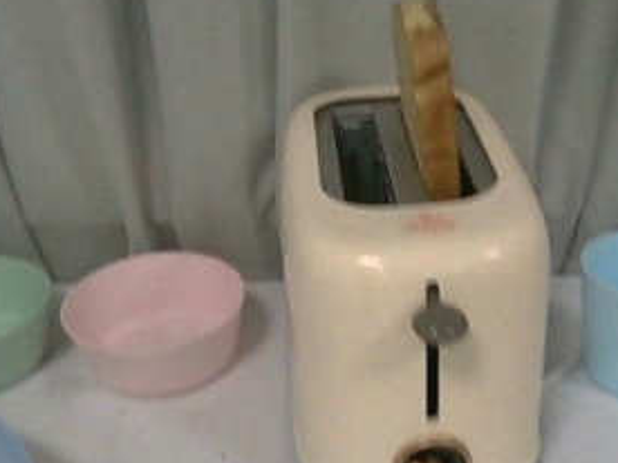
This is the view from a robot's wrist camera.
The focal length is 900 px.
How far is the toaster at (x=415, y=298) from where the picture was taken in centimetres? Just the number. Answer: 40.5
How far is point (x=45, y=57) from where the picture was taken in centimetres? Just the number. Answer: 58.8
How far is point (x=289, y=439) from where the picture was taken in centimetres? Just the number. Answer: 53.0
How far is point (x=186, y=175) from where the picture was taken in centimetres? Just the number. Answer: 61.5
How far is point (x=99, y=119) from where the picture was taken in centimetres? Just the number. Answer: 59.2
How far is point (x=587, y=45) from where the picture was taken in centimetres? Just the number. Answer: 56.3
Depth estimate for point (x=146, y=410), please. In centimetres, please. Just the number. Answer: 56.5
